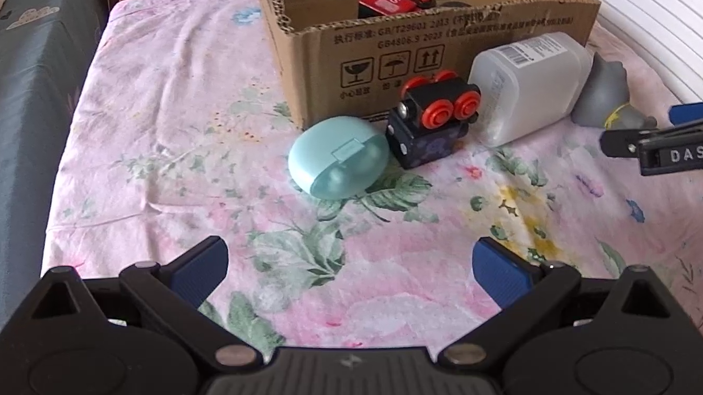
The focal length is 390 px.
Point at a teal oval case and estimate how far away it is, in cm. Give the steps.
Position in the image: (342, 154)
Edge pixels: (301, 189), (374, 127)
Size in the image = √((374 − 301)² + (189 − 127)²) = 96 px
Physical size ≈ 5.5 cm
Distance = focal length × physical size ÷ size in the image = 390 × 5.5 ÷ 96 = 22.3 cm
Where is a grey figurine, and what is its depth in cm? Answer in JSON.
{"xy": [603, 105], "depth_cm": 24.0}
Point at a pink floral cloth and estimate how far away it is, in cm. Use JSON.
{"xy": [181, 138], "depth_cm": 24.1}
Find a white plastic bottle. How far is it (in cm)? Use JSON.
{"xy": [531, 83], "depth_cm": 21.1}
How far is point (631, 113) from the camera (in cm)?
22.3
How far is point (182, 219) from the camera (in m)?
0.20
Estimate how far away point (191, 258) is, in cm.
11.1
